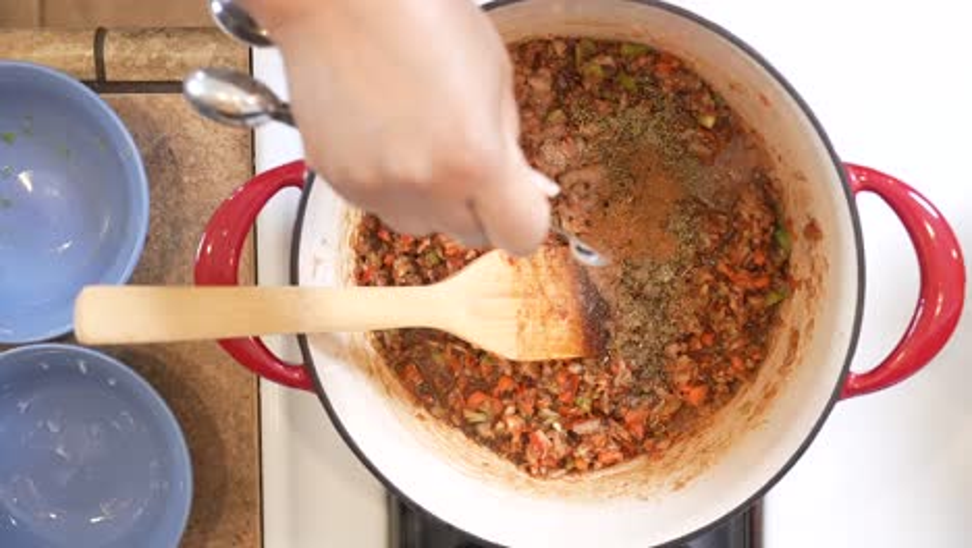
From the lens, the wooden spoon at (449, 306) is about 83.6 cm away.
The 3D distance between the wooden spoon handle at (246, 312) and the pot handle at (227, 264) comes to 4.8 cm.
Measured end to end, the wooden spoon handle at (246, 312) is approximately 17.9 cm.
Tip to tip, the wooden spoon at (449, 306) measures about 27.8 cm.
